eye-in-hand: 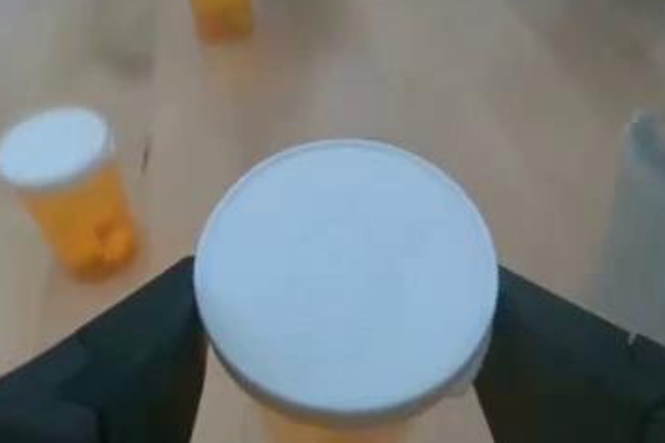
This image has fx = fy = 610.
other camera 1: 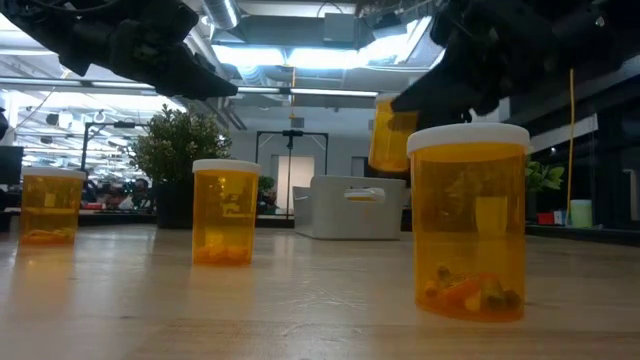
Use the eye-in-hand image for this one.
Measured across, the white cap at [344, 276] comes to 1.8 inches.
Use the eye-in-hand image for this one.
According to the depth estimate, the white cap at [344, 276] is 3.7 inches from the camera.
